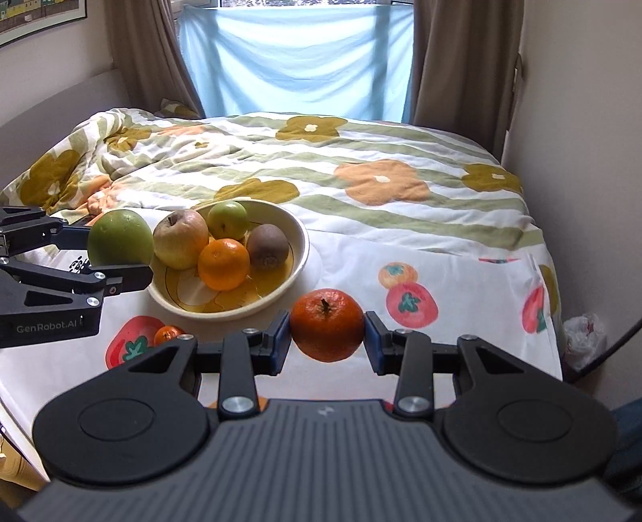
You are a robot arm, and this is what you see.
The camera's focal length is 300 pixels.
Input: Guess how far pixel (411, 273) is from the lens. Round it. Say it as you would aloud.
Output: Thirty-five centimetres
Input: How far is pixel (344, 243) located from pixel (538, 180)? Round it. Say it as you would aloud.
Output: One hundred centimetres
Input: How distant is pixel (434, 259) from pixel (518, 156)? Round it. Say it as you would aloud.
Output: One hundred nine centimetres
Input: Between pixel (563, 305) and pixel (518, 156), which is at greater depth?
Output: Pixel (518, 156)
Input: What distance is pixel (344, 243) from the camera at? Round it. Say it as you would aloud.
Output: Thirty-nine centimetres
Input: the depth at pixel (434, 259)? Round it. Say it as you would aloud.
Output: Thirty-seven centimetres
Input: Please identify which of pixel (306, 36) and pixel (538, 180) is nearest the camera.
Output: Pixel (538, 180)
